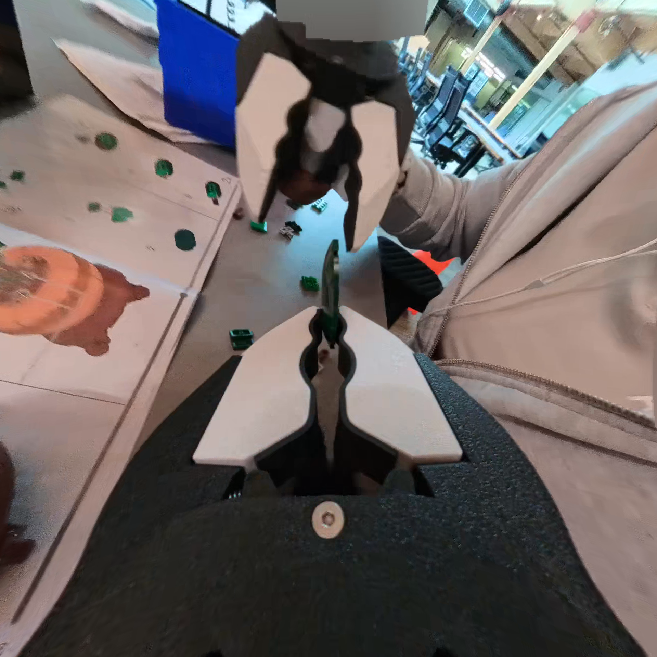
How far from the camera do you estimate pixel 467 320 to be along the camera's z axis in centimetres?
26.9

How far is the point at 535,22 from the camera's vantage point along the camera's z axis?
469.4 cm

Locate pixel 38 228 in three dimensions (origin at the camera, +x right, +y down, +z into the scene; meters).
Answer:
(-0.187, -0.064, 0.177)

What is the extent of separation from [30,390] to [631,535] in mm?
303

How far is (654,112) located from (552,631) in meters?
0.338

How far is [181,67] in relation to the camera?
0.275 meters

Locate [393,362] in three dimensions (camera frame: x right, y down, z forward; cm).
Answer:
(2.1, 1.1, 9.1)

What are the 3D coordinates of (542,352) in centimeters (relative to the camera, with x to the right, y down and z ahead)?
(16.0, 1.8, 20.6)

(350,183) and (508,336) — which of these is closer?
(350,183)

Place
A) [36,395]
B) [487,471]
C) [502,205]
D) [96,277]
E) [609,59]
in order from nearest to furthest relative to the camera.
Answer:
1. [487,471]
2. [36,395]
3. [96,277]
4. [502,205]
5. [609,59]

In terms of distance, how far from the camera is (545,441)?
0.174m

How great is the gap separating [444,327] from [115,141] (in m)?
0.373

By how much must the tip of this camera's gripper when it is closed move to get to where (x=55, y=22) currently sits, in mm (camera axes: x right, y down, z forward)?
(-331, -362, 190)

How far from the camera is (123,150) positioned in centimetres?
26.3

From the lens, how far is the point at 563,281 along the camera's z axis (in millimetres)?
215

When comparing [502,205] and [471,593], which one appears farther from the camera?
[502,205]

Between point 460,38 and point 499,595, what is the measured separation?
289.73 inches

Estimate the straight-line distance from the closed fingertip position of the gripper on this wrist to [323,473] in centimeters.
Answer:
11.1

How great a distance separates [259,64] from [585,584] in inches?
8.26

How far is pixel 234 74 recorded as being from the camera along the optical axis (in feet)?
0.938

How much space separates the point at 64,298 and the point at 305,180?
0.169 m

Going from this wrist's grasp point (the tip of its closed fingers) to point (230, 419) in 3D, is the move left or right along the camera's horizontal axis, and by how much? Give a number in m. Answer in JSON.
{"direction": "left", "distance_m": 0.026}

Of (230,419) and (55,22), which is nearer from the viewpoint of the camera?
(230,419)

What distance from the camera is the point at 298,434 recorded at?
6.9 centimetres

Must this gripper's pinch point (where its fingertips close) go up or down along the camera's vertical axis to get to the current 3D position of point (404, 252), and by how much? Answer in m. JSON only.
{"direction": "up", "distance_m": 0.142}

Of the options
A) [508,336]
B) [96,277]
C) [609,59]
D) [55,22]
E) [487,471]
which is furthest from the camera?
[609,59]

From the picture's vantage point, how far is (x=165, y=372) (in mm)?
169
